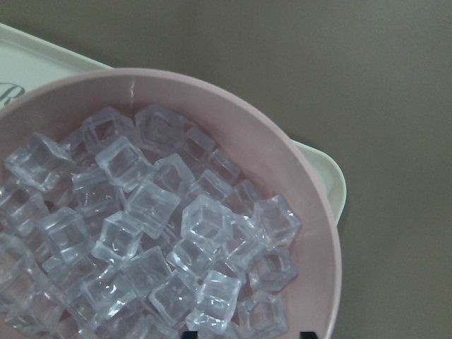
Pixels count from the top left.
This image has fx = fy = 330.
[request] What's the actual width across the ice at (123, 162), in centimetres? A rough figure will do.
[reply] The ice at (123, 162): about 2 cm.
